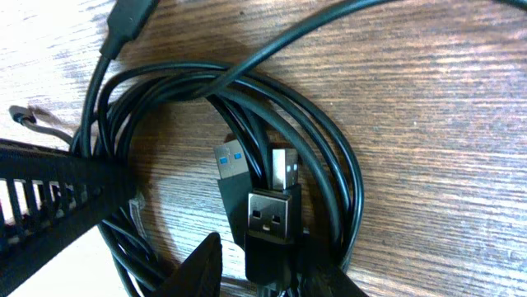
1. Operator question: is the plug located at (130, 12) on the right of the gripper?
Nope
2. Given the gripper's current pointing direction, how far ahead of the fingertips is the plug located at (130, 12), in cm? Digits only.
3.9
